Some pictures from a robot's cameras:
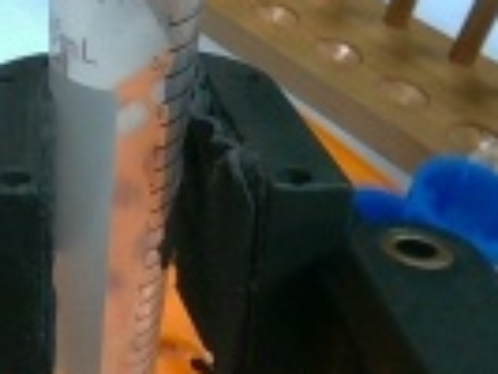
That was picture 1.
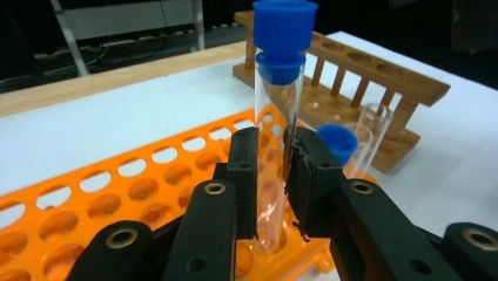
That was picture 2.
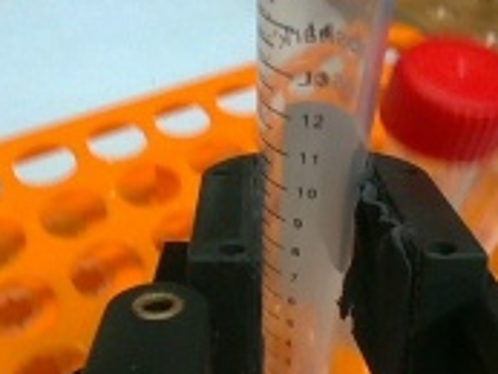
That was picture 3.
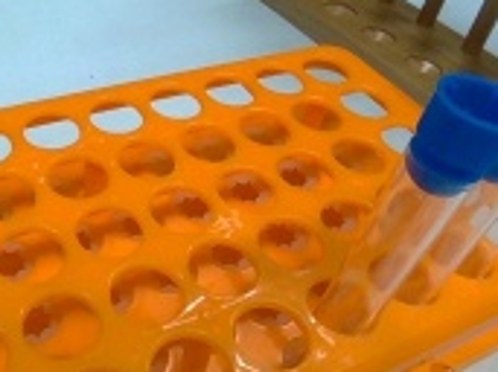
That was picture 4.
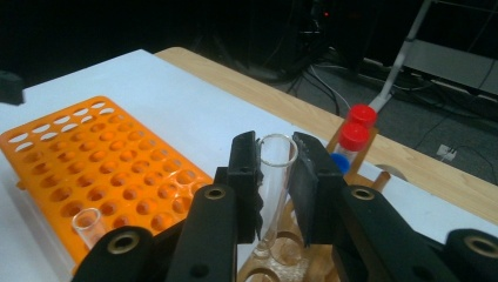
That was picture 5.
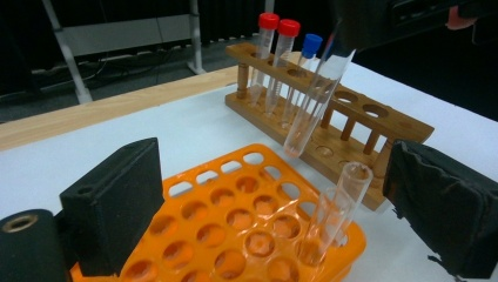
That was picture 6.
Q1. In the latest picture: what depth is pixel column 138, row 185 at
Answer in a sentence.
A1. The estimated depth of pixel column 138, row 185 from the camera is 0.077 m.

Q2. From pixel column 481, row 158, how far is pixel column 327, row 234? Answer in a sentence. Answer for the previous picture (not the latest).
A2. The Euclidean distance from pixel column 481, row 158 to pixel column 327, row 234 measures 1.621 m.

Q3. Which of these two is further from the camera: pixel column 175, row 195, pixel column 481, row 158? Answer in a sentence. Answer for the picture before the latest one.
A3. Of pixel column 175, row 195 and pixel column 481, row 158, the camera is farther from pixel column 481, row 158.

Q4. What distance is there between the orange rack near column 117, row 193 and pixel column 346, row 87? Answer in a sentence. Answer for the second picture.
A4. Taking depth into account, the orange rack near column 117, row 193 and pixel column 346, row 87 are 0.321 m apart.

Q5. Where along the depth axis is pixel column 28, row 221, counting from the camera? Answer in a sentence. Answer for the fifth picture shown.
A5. From where the picture was taken, pixel column 28, row 221 is about 0.258 m away.

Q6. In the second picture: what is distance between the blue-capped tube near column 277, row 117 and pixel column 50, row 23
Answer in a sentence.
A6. The straight-line distance between the blue-capped tube near column 277, row 117 and pixel column 50, row 23 is 2.134 m.

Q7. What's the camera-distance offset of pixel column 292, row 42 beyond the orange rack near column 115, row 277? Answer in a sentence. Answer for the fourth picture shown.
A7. Pixel column 292, row 42 sits deeper in the scene than the orange rack near column 115, row 277, by 0.196 m.

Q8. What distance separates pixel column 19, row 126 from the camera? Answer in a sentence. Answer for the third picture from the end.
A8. By my estimate, pixel column 19, row 126 is 0.189 m from the camera.

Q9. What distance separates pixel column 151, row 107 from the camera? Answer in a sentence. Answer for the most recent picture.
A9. Measured from the camera, pixel column 151, row 107 is 0.357 m away.

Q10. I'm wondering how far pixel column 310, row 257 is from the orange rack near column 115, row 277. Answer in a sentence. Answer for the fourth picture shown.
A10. As the crow flies, the orange rack near column 115, row 277 to pixel column 310, row 257 is 0.055 m.

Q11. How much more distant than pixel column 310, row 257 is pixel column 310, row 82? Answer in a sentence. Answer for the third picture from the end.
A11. Along the optical axis, pixel column 310, row 82 is offset behind pixel column 310, row 257 by 0.060 m.

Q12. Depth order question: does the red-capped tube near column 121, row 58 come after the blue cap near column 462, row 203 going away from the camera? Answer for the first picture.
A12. no

